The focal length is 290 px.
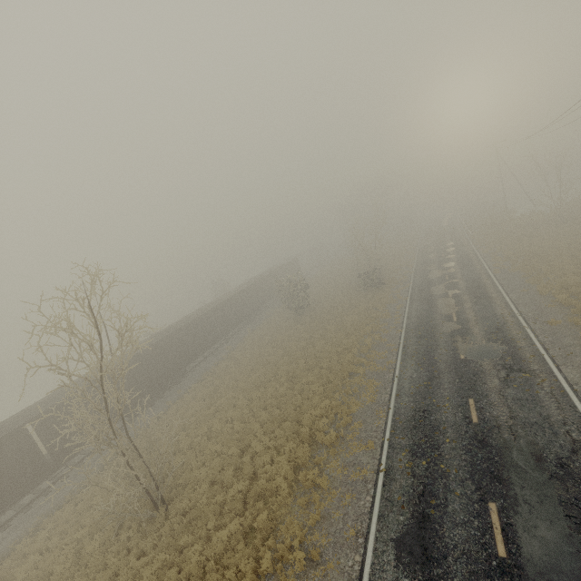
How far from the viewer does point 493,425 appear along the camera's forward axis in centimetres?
1180

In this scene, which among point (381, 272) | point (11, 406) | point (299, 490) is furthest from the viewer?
point (11, 406)

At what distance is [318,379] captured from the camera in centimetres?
2052

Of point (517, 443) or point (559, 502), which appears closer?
point (559, 502)

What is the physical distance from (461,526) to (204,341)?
87.0 ft

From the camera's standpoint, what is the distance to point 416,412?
1401 centimetres

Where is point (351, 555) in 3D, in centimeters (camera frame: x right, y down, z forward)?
(199, 860, 945)

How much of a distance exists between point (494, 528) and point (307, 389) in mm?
12042

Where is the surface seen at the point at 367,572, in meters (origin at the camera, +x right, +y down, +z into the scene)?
(2.30, 8.47, 8.73)

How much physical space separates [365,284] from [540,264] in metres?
16.5

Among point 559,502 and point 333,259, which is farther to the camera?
point 333,259

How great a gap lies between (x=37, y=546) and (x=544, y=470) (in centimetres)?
2240

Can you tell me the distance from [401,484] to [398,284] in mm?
26266

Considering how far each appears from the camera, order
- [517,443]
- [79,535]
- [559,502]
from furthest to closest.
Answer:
[79,535] → [517,443] → [559,502]

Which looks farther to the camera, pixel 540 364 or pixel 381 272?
pixel 381 272

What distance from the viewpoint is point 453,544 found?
854cm

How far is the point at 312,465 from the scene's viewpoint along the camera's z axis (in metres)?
13.4

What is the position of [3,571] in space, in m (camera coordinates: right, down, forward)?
(-13.21, 12.92, 13.36)

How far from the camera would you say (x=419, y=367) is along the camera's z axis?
56.9 ft

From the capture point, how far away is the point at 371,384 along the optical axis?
1769 centimetres

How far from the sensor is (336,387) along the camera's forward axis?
1875 centimetres

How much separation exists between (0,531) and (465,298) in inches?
1336

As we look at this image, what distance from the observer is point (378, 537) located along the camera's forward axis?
31.1ft
